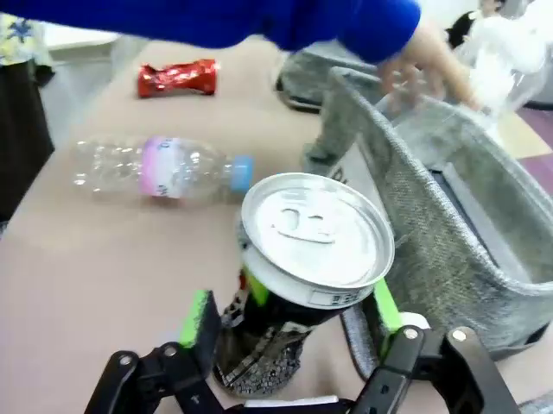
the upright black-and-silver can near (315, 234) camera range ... 11.5 cm.
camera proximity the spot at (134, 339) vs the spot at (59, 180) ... The spot at (134, 339).
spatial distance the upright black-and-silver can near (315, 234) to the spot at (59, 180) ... 28.9 cm.
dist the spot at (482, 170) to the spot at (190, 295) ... 35.6 cm.
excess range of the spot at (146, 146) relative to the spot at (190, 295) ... 3.6 cm.
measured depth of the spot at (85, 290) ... 19.8 cm.
